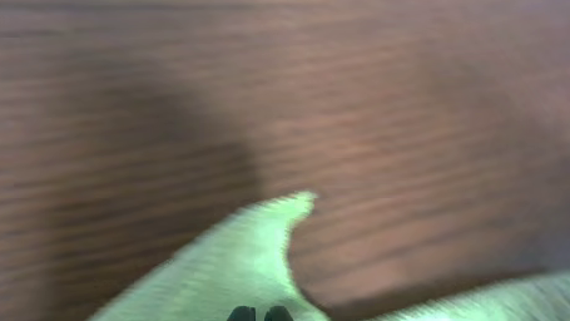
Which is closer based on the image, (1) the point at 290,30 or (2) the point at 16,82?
(2) the point at 16,82

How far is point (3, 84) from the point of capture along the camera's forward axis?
14.9cm

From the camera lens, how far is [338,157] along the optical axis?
0.618ft

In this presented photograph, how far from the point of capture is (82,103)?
0.514 feet

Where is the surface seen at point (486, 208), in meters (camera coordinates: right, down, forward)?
(0.100, 0.024, 0.207)

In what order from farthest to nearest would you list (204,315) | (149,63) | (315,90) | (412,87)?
(412,87)
(315,90)
(149,63)
(204,315)

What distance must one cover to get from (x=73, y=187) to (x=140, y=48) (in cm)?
6.6

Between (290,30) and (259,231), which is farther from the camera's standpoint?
(290,30)

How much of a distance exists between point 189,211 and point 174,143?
2.9cm

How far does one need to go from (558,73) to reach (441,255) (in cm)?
15.3

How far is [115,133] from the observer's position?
6.18 inches

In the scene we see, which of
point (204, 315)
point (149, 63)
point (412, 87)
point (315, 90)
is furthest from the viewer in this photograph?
point (412, 87)

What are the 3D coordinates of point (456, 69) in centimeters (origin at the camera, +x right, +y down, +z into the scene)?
(9.4, -5.0, 23.3)

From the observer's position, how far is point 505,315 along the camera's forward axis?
18.7 centimetres

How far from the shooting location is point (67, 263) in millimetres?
136

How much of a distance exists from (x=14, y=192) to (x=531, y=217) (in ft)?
0.778

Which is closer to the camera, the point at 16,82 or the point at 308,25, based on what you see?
the point at 16,82

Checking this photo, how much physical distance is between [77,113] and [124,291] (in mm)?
71

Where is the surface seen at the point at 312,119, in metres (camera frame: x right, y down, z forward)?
(0.012, -0.018, 0.190)

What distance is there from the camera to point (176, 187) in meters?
0.158

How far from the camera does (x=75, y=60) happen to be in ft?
0.530

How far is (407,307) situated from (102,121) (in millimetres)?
149

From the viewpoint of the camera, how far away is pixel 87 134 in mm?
153
